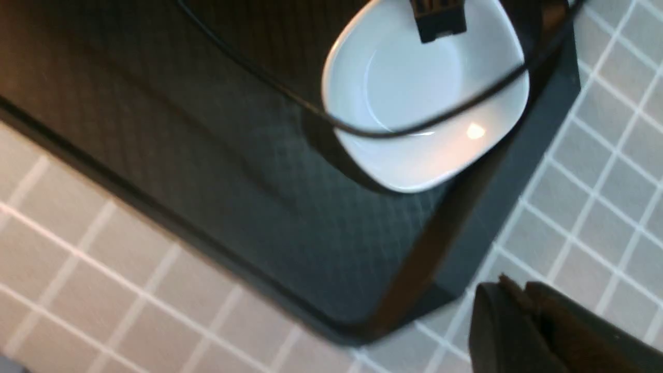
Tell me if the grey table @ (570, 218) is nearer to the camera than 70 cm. Yes.
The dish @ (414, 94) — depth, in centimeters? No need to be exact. Approx. 33 cm.
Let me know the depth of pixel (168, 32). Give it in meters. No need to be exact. Approx. 0.31 m.
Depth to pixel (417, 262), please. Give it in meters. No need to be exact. Approx. 0.33 m.
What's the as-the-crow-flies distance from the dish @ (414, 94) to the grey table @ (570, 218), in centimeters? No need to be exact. Approx. 16 cm.
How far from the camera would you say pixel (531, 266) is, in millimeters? Approx. 356 mm.
